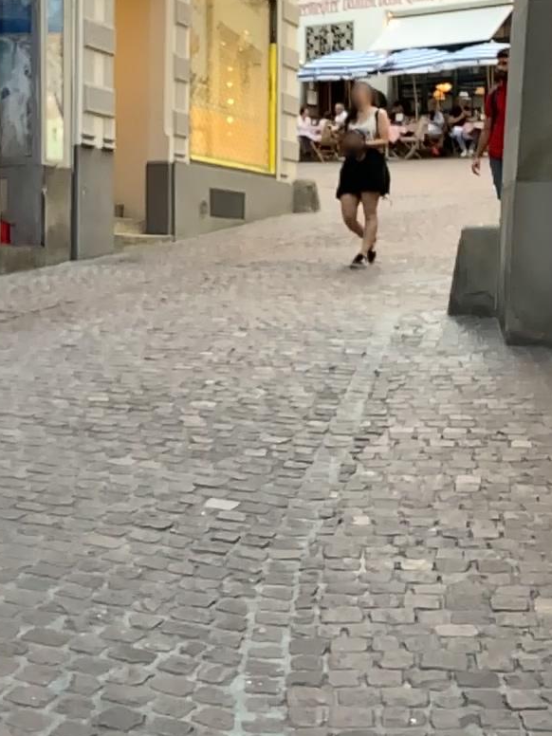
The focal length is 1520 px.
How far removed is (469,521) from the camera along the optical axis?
182 inches

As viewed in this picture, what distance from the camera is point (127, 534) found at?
4.41 metres

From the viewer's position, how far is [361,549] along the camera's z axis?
14.3 feet

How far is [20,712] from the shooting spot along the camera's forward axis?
311cm

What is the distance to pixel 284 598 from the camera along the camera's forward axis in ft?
12.9

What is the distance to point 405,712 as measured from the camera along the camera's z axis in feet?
10.5
